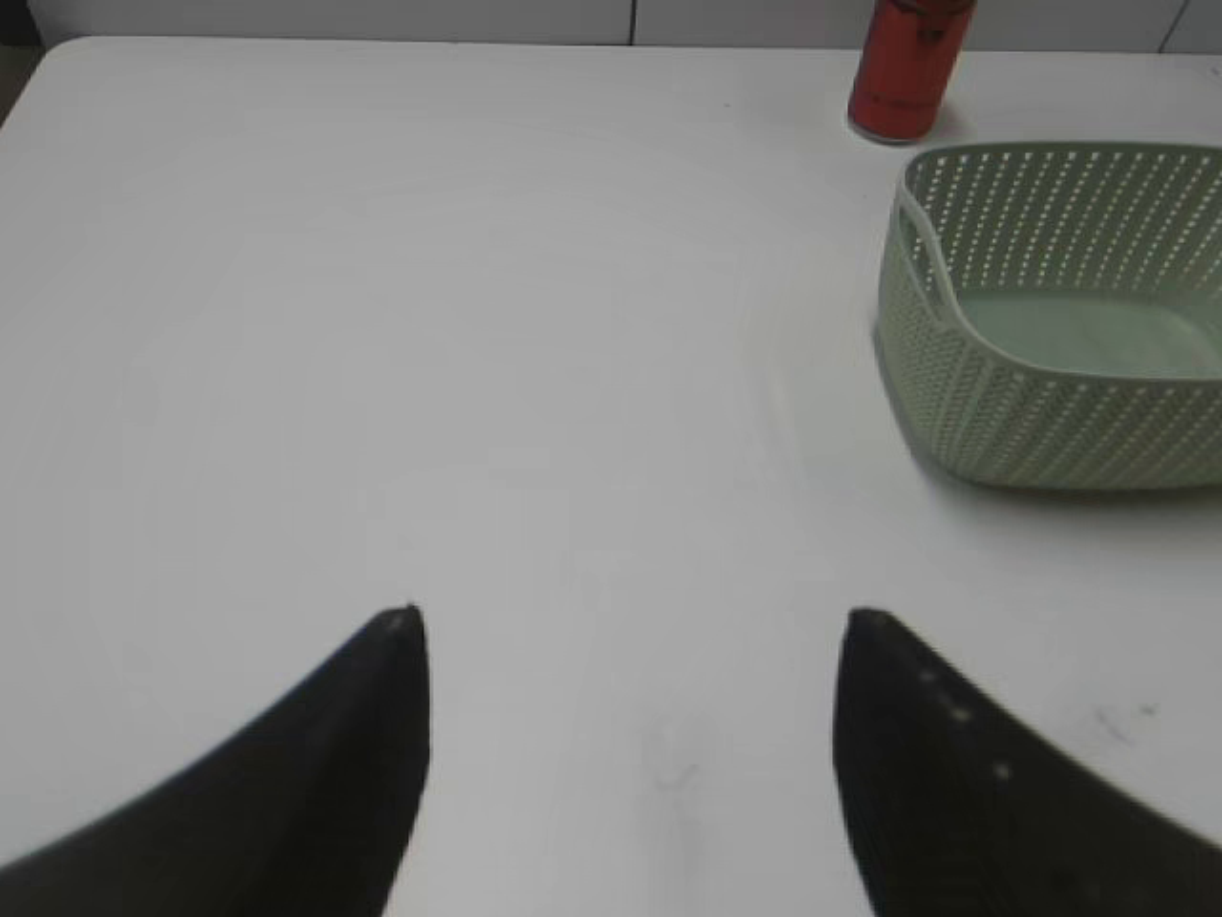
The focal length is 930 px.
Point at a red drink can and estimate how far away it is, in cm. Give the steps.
Position in the image: (911, 65)
Edges: (861, 53), (949, 77)
Apparent size = sqrt((949 - 861)^2 + (77 - 53)^2) = 91 px
Real size ≈ 5.5 cm
Distance = focal length * real size / apparent size = 930 * 5.5 / 91 = 56.2 cm
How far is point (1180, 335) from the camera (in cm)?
49.2
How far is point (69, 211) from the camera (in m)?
0.536
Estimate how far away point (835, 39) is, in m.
0.678
